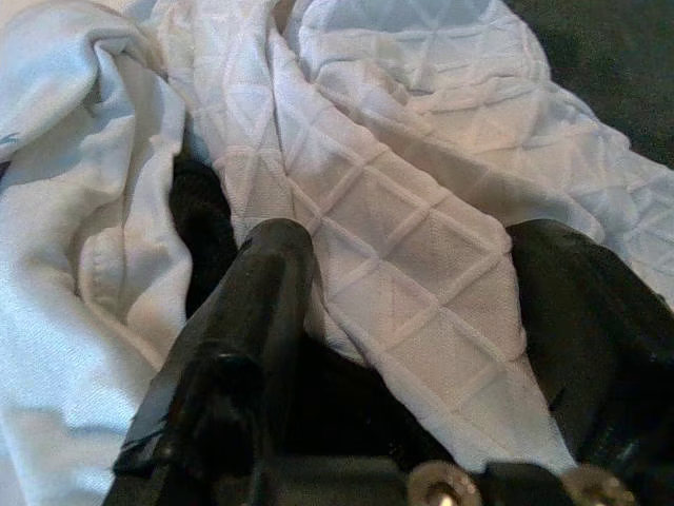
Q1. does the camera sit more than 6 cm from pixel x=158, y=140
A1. Yes.

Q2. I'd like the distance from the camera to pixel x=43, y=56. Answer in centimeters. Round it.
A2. The depth is 10 cm.

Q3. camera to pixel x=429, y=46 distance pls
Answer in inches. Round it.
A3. Pixel x=429, y=46 sits about 6 in away.

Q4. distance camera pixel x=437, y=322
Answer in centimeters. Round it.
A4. 8 cm.

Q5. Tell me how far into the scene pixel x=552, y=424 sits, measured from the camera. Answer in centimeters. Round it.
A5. It's roughly 7 cm from the lens.

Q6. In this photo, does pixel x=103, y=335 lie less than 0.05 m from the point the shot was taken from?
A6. No.

